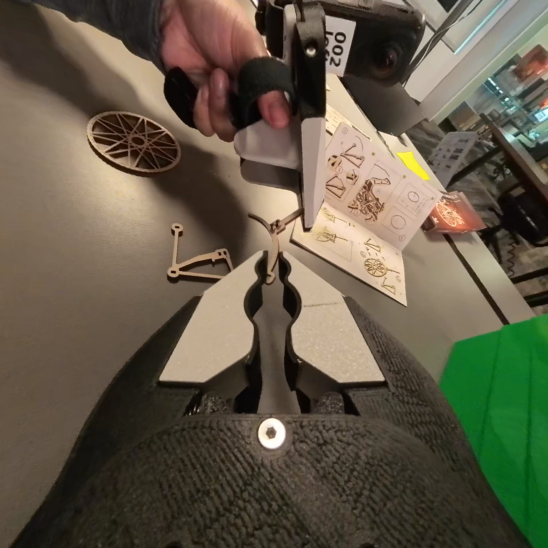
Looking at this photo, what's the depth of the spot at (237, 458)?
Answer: approx. 0.046 meters
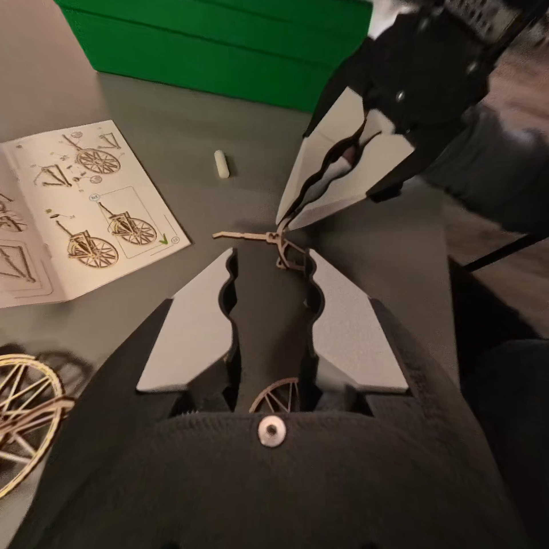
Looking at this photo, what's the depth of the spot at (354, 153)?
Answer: approx. 0.201 meters
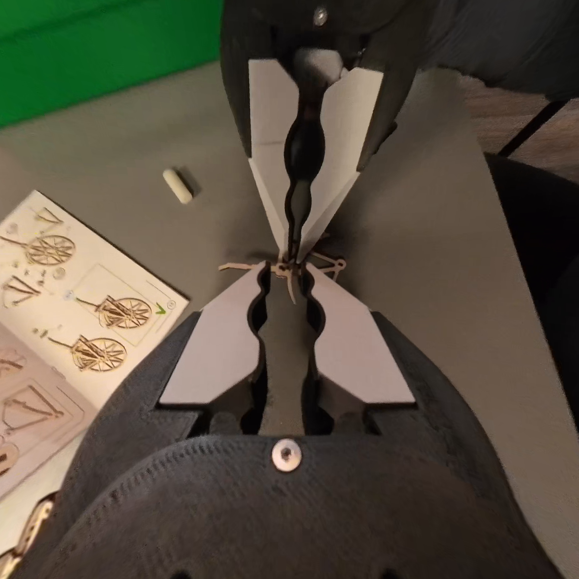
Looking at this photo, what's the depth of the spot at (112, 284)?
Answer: approx. 0.175 meters
